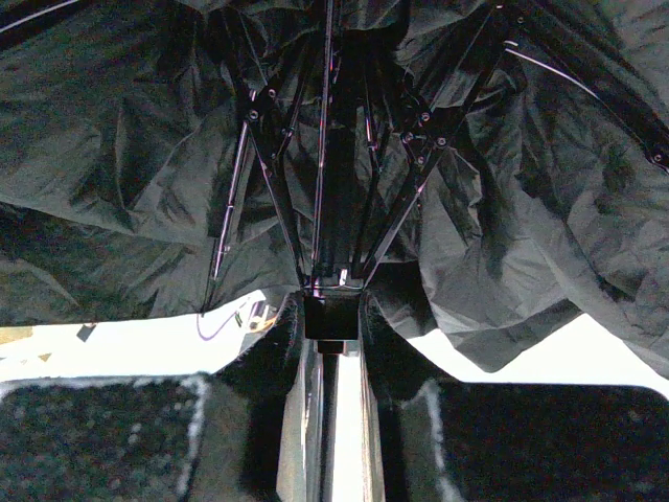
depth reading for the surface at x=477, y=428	3.2 cm
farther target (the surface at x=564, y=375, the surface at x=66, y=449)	The surface at x=564, y=375
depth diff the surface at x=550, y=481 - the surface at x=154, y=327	-73.3 cm
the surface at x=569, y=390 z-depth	3.3 cm
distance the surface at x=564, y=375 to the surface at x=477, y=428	46.3 cm
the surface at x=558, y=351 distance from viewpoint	44.2 cm
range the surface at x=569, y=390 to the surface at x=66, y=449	4.0 cm
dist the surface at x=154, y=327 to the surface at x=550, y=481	82.6 cm
